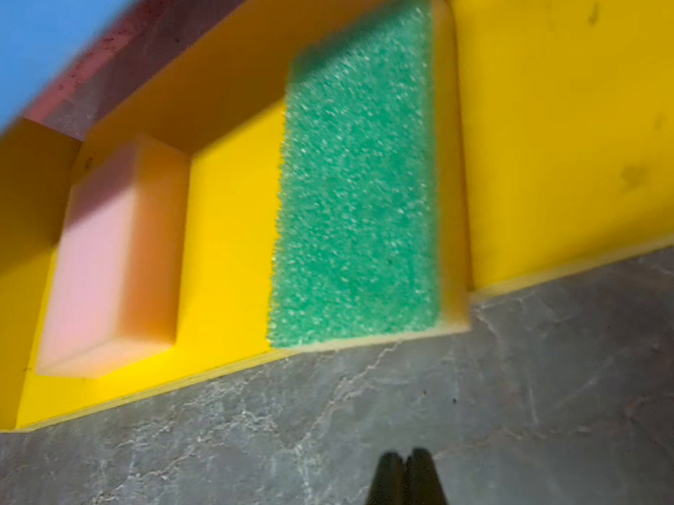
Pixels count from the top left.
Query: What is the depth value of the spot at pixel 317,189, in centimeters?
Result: 18 centimeters
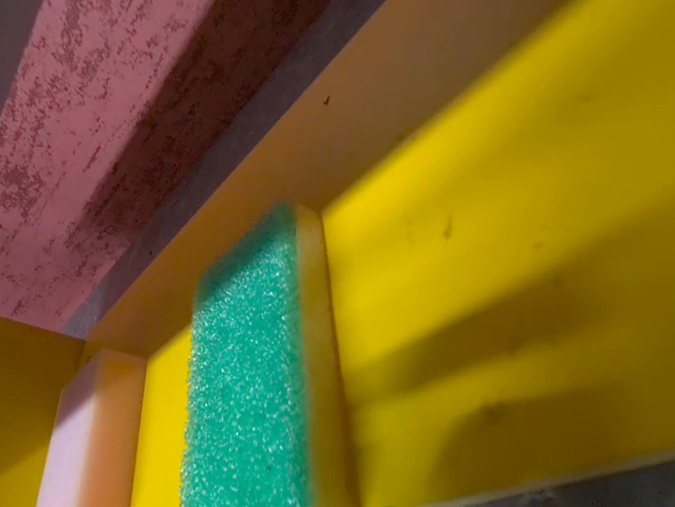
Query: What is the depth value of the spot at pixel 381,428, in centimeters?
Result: 13 centimeters
